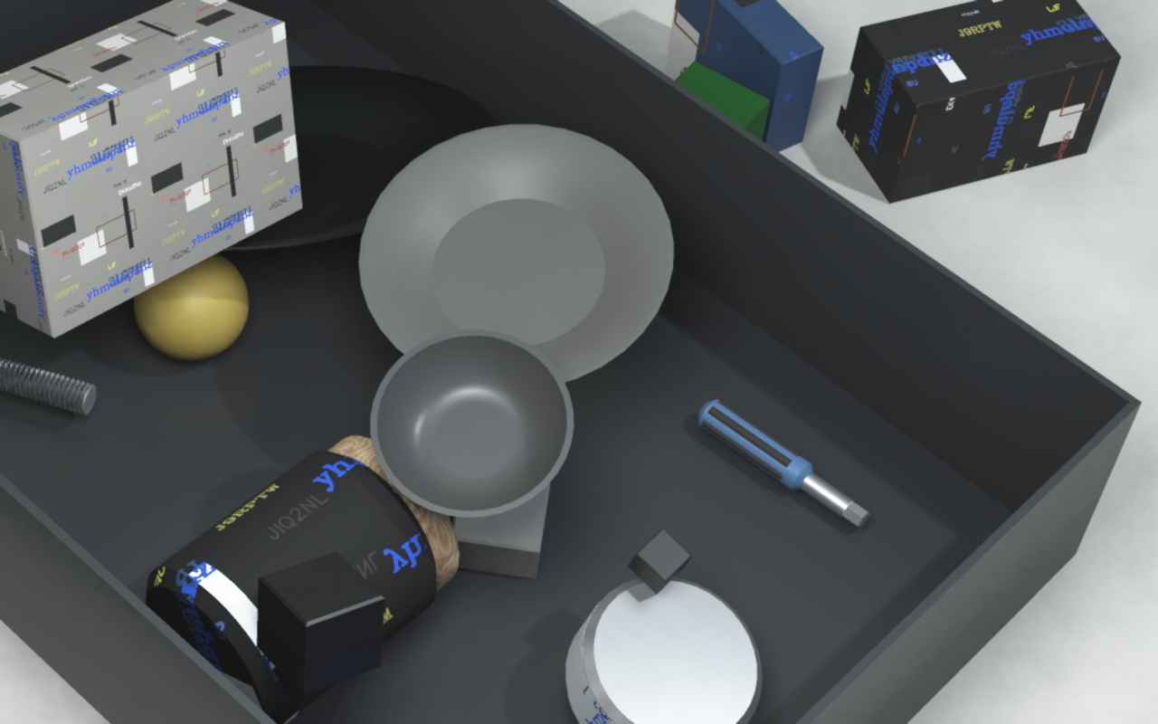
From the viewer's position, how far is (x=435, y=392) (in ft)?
3.491

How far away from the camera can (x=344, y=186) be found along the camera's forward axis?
1.218 metres

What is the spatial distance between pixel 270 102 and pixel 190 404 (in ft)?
0.540

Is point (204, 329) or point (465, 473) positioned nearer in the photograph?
point (465, 473)

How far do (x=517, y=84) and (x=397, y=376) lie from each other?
10.79 inches

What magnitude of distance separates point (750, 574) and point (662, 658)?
4.12 inches

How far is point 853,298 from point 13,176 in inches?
16.32

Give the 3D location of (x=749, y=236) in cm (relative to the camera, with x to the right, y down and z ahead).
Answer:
(8.7, -6.4, 120.0)

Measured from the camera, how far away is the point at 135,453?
114.6 cm

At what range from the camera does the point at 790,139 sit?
1.324 meters

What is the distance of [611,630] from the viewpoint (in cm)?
104.3

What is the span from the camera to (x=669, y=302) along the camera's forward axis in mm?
1242

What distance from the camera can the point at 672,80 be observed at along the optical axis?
3.874 ft

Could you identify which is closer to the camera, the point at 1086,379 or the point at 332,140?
the point at 1086,379

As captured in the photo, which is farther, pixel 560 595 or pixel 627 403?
pixel 627 403

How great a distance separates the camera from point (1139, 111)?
4.518ft

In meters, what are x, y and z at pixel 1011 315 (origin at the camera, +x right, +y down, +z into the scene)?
(0.203, -0.022, 1.099)
